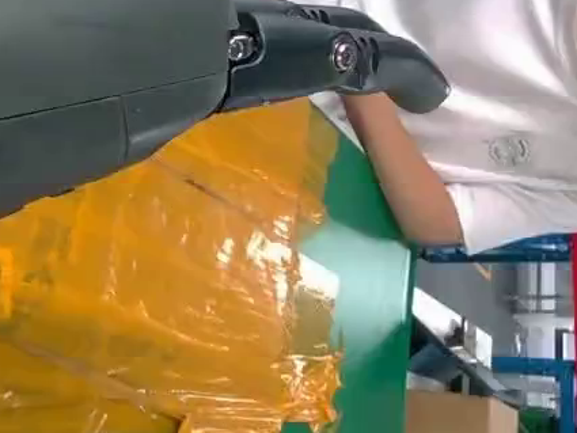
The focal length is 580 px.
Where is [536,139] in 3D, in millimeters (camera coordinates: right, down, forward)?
(284, -88, 660)

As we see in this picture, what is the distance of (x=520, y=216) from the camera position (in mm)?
710

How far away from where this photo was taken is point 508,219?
0.712 meters

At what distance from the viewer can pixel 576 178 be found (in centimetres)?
66.5

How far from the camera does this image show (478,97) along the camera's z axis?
0.667 m

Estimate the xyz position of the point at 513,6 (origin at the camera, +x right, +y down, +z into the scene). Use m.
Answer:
(0.243, -0.227, 0.624)

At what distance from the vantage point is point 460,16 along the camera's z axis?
0.643 m

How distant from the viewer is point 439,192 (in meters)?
0.716

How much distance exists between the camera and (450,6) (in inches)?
25.54

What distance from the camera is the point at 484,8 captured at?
63.3cm

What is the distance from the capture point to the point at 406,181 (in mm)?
713
